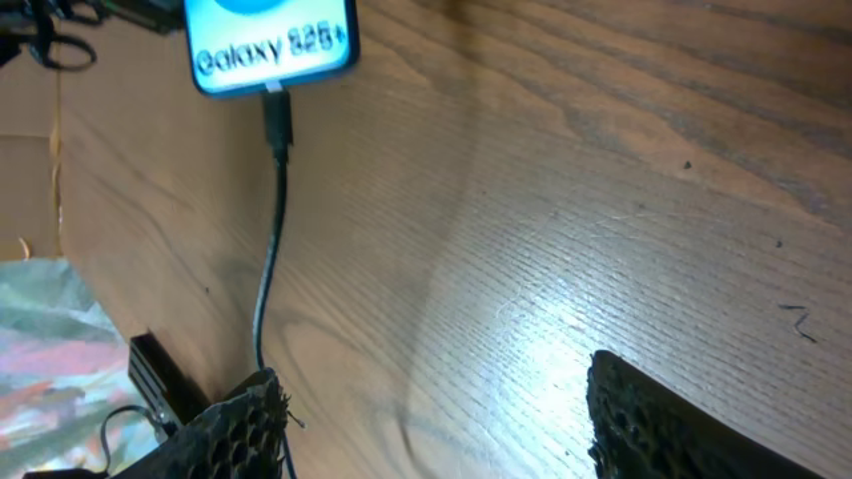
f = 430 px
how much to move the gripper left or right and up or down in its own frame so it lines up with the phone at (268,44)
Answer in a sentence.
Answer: Move 2.4 inches left and 2.8 inches up.
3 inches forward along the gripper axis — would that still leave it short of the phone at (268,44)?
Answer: yep
